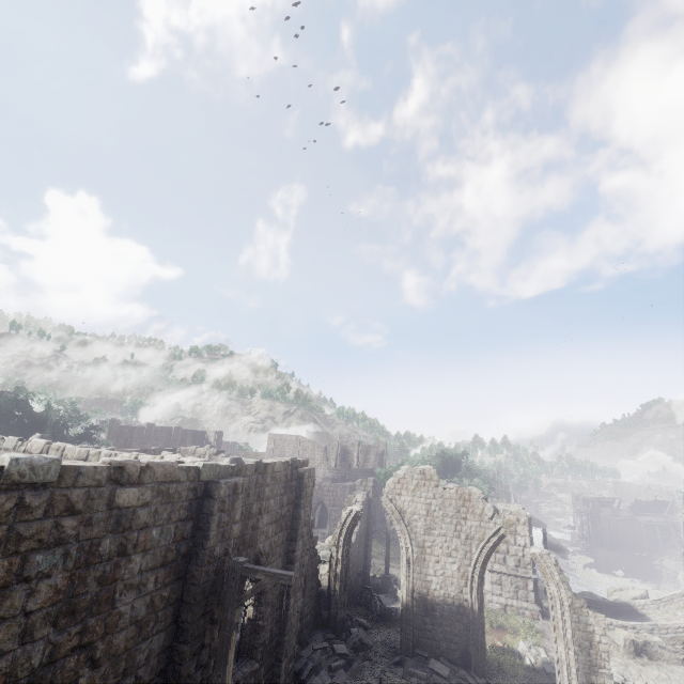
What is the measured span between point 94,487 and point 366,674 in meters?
13.5

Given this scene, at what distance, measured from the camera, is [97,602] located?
5.87m

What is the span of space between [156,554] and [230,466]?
8.39 ft

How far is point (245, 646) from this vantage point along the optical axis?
10602mm

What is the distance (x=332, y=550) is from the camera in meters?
16.4

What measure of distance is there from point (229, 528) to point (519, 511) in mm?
21968

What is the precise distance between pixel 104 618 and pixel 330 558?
12.2 meters

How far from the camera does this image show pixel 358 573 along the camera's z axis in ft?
74.0

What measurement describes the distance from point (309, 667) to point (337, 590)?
3340 millimetres

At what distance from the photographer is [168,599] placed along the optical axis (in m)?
7.30

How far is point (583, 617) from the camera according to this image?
13.1 m

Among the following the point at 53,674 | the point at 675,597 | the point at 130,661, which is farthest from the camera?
the point at 675,597

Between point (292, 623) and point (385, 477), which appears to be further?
point (385, 477)

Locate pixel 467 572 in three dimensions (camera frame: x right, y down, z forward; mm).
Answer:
(5367, 9844, 14617)

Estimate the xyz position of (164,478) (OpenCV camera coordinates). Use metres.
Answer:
(-3.72, 2.85, 7.15)

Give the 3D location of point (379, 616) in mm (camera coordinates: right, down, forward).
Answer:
(2094, 15129, 18875)

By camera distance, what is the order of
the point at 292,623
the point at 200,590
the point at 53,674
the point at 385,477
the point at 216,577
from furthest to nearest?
the point at 385,477
the point at 292,623
the point at 216,577
the point at 200,590
the point at 53,674

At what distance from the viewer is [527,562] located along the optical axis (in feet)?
73.3

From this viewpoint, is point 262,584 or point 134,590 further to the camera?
point 262,584

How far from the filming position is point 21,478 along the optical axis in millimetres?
4773

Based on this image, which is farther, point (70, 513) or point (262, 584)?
point (262, 584)

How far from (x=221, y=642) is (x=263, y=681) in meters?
5.54

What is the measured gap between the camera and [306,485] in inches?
536
